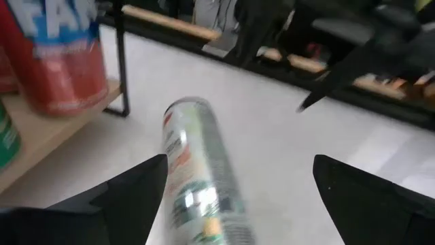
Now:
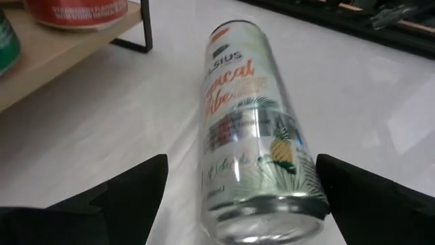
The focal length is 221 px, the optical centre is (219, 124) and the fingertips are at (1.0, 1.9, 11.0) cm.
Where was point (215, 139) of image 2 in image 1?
[176, 218]
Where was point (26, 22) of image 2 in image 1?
[21, 109]
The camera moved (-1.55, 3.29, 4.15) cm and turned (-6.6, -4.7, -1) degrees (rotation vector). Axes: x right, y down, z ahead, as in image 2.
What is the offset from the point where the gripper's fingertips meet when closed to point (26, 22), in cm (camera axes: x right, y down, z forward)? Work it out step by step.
In image 1: (21, 109)
Lens distortion: small
Corrected for the turn = (21, 109) rotated by (6.6, 4.7, 1) degrees = (49, 82)
Parallax in y = 82 - 22 = 60 px
Pixels from centre = 82 - 124 = -42 px
Depth = (focal length * move down - pixels from centre * move ahead) / parallax = (221 * 3.29 - (-42) * 4.15) / 60 = (727.09 - (-174.3)) / 60 = 901.39 / 60 = 15.0 cm
Right of the camera ~ -13.3 cm
Down from the camera ~ -7.0 cm
From the fingertips = (right, down, depth) - fingertips = (-13.3, -7.0, 15.0) - (1.0, 1.9, 11.0) = (-14.3, -8.9, 4.0) cm
Would the fingertips close on that exact spot? no
